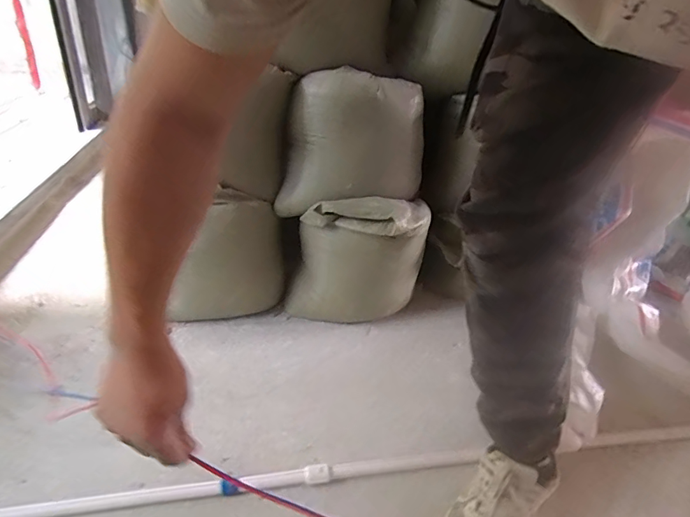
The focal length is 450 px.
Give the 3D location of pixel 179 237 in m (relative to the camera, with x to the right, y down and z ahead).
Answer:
(-0.151, -0.019, 0.414)

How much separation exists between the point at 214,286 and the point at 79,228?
771 millimetres

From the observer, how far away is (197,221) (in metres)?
0.419

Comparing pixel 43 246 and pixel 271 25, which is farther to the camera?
pixel 43 246

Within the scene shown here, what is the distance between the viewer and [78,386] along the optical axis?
901 millimetres

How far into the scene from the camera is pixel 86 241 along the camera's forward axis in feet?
4.871

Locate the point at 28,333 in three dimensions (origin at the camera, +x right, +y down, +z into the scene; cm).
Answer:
(-69.0, 16.5, 99.5)

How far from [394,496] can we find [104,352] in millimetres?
677

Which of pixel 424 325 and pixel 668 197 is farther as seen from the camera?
pixel 668 197

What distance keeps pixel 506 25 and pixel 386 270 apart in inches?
25.16

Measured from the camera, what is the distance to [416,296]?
1143mm

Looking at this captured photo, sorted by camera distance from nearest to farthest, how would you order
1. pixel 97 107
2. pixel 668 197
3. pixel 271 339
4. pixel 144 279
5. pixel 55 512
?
pixel 144 279 → pixel 55 512 → pixel 271 339 → pixel 668 197 → pixel 97 107

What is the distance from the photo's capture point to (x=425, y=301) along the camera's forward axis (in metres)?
1.132

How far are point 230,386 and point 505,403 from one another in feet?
1.752

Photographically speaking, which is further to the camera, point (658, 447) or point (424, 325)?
point (424, 325)

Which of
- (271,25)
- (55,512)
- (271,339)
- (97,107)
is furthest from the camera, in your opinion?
(97,107)

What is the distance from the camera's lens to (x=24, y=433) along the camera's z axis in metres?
0.783

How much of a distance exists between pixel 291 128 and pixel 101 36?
182.3 cm

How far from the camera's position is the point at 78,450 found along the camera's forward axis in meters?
0.754

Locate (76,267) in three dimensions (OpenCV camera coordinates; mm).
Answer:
(-827, 27, 1400)

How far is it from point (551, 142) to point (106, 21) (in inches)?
97.81

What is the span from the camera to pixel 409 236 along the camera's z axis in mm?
957

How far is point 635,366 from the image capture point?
1295 mm
